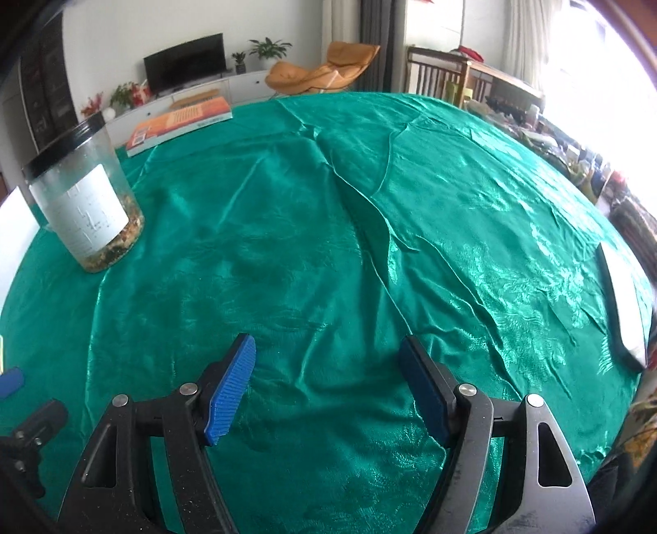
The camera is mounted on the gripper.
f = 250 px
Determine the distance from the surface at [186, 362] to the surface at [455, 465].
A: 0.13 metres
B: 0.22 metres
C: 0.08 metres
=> A
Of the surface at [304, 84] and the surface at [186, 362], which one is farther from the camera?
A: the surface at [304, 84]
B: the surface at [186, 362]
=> A
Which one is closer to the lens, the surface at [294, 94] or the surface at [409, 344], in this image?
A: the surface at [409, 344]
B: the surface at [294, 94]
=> A
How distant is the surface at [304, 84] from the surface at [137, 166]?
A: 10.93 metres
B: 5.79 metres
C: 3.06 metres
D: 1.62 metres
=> D
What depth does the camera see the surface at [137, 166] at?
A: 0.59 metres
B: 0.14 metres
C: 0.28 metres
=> C
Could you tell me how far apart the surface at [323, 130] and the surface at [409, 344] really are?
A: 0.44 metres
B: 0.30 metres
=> B
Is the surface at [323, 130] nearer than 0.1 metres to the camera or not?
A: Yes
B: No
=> B
